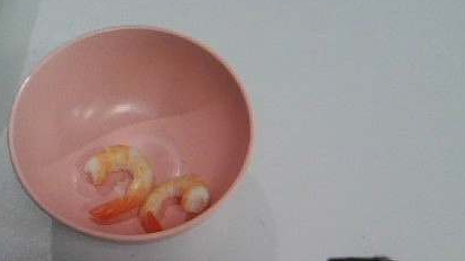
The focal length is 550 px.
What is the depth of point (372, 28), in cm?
41.2
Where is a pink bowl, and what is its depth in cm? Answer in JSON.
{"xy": [145, 88], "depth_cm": 35.5}
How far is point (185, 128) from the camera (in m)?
0.352
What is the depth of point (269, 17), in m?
0.414
